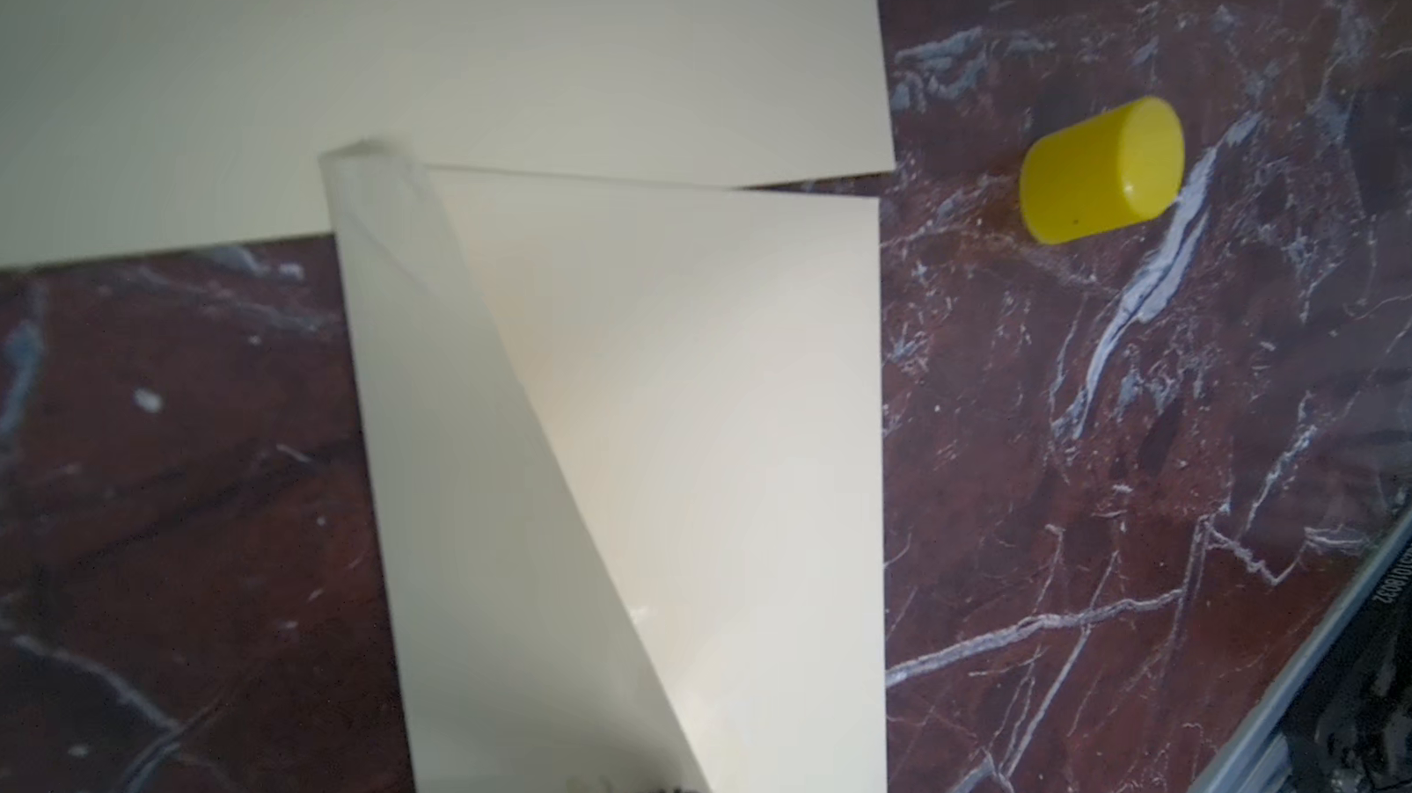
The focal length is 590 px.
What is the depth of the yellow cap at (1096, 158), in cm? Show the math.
True span ≈ 2.5 cm
Opposite edges: (1082, 121), (1123, 225)
Span in the image = √((1123 − 1082)² + (225 − 121)²) = 112 px
Distance = focal length × true span / span in the image = 590 × 2.5 / 112 = 13.2 cm
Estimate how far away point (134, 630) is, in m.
0.088
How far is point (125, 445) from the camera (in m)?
0.085
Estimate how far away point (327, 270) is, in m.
0.093
